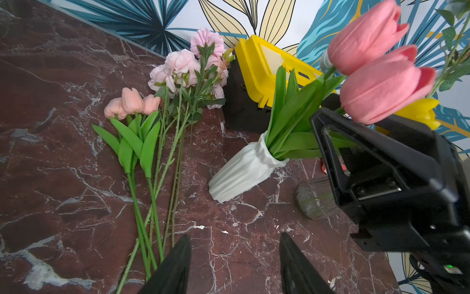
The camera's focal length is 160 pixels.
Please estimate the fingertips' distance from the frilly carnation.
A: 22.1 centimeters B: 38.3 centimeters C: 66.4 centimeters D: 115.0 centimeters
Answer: B
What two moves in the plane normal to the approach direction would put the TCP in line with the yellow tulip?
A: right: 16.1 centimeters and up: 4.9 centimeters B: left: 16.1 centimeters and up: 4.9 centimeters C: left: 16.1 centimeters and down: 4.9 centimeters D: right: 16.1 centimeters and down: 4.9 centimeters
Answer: A
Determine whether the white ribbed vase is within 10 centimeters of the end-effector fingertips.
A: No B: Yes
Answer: A
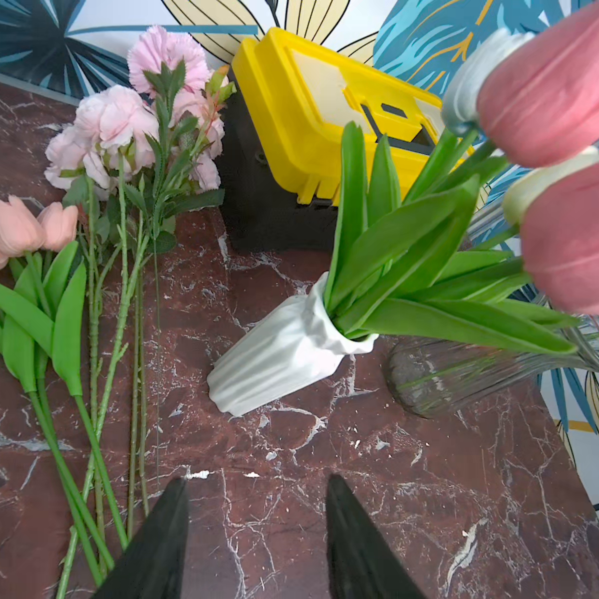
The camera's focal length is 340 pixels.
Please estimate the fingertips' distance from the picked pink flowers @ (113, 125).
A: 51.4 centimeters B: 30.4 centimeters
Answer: B
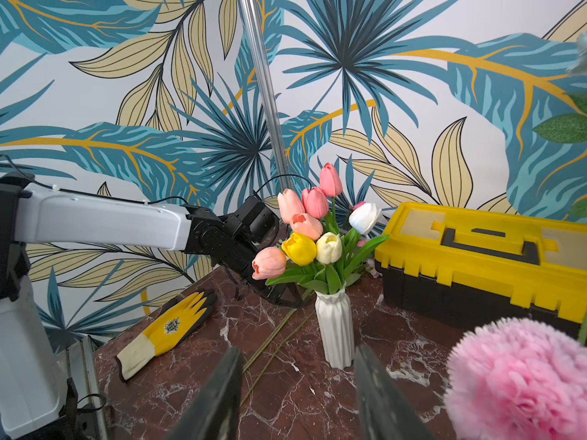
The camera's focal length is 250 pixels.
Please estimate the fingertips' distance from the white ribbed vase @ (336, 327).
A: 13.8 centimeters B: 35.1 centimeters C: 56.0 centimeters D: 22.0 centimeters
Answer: B
